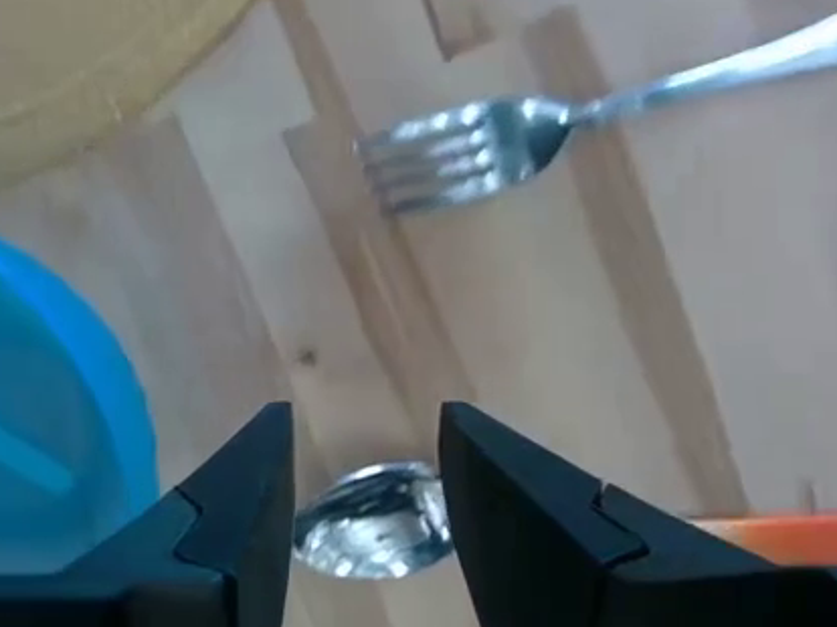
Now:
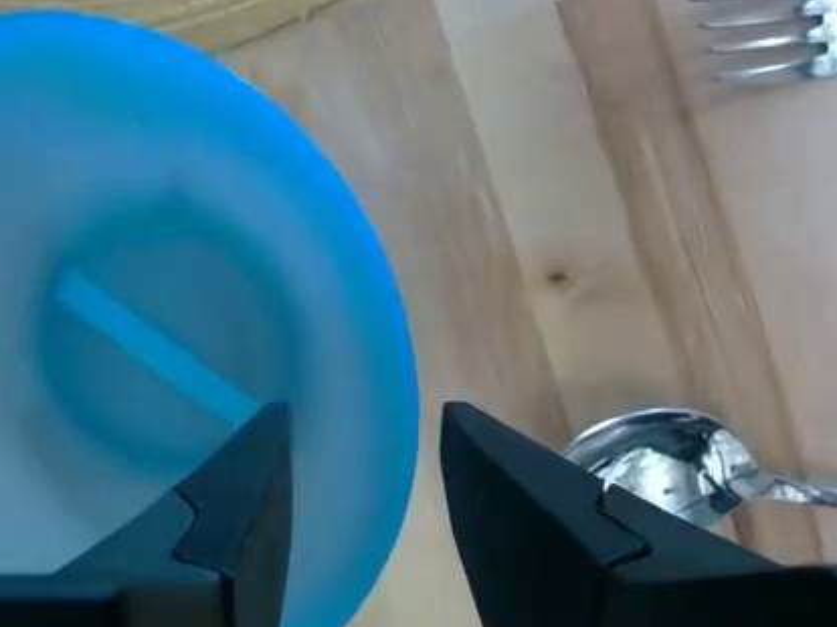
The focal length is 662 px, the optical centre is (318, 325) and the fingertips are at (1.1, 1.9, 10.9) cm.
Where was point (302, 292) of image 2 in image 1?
[96, 381]
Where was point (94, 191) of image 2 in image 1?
out of view
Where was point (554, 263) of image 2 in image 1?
[304, 345]
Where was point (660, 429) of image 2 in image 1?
[385, 482]
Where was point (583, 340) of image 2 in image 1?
[332, 408]
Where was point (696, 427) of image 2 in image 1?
[415, 479]
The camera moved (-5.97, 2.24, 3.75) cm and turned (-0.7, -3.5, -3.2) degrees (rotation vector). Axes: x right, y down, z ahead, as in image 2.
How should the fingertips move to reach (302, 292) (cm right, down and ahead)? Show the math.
Match in image 1: (96, 381)
Lens distortion: small
Corrected for the turn = (96, 381) rotated by (0.7, 3.5, 3.2) degrees = (138, 361)
Disparity in x = 138 - 302 = -164 px
Pixels from centre = 138 - 318 = -180 px
Depth = (focal length × move right - pixels from centre × move ahead) / disparity = (662 × (-5.97) - (-180) × 3.75) / (-164) = (-3952.14 - (-675)) / (-164) = -3277.14 / (-164) = 20.0 cm
Right of the camera = (x - centre x) × depth / focal length = (302 - 318) × 20.0 / 662 = -0.5 cm
Down from the camera = (y - centre y) × depth / focal length = (292 - 325) × 20.0 / 662 = -1.0 cm
Offset = (right, down, depth) - fingertips = (-0.5, -1.0, 20.0) - (1.1, 1.9, 10.9) = (-1.6, -2.9, 9.1) cm
Between the fingers? no
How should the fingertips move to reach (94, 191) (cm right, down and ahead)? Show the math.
Match in image 1: out of view, so can't triangulate
Depth ≈ 19.8 cm
Right of the camera = (x - centre x) × depth / focal length = (94 - 318) × 19.8 / 662 = -6.7 cm
Down from the camera = (y - centre y) × depth / focal length = (191 - 325) × 19.8 / 662 = -4.0 cm
Offset = (right, down, depth) - fingertips = (-6.7, -4.0, 19.8) - (1.1, 1.9, 10.9) = (-7.8, -5.9, 8.9) cm
Between the fingers? no
